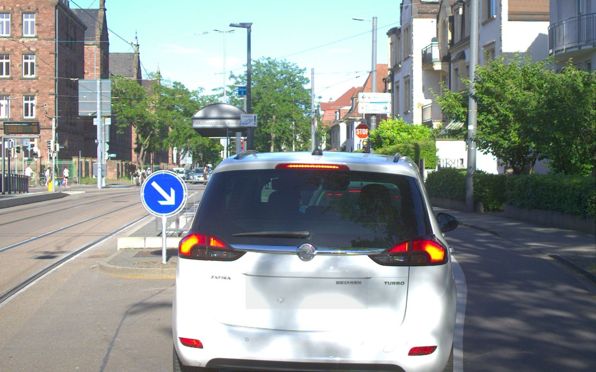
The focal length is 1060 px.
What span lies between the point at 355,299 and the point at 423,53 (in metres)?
61.6

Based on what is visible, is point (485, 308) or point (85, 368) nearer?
point (85, 368)

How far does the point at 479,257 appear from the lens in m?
18.7

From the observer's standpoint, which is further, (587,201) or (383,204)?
(587,201)

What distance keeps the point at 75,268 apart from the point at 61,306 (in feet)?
14.0

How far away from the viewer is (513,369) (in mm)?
8484

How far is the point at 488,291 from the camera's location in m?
13.7

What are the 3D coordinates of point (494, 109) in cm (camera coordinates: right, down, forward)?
(648, -236, 3474)

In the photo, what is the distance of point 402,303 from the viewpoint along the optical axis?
20.5ft

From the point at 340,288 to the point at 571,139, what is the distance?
25.7 meters

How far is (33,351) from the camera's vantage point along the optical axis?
8830 millimetres

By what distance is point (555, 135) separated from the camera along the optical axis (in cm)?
2921

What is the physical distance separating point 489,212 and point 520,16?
18.1m

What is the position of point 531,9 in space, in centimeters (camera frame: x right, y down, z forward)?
(1101, -803, 4962)

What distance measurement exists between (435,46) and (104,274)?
54178 mm

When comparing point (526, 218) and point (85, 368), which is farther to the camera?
point (526, 218)

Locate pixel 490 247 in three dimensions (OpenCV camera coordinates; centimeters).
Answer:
(385, 128, 2099)

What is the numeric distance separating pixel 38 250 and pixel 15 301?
7288mm

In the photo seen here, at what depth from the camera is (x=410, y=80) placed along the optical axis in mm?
71466

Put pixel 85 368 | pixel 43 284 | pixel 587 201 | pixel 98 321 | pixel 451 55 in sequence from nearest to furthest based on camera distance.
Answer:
pixel 85 368, pixel 98 321, pixel 43 284, pixel 587 201, pixel 451 55

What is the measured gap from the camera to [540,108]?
3025 centimetres

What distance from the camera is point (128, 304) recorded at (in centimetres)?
1169

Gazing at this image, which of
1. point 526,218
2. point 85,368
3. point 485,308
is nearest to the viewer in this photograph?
point 85,368
